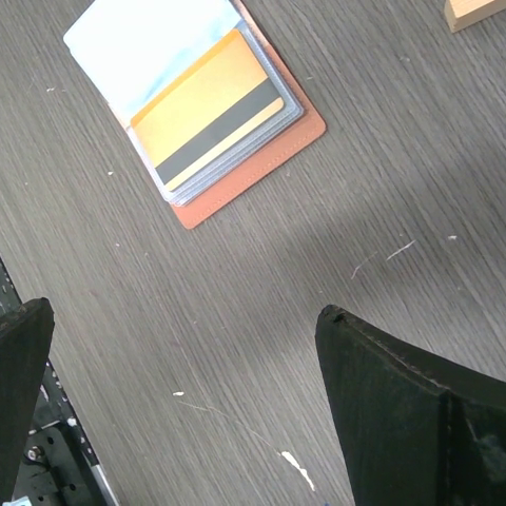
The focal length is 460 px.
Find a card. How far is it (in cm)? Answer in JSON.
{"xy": [222, 99], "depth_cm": 25.8}
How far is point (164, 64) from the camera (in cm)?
27.6
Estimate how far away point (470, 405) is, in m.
0.069
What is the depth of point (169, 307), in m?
0.308
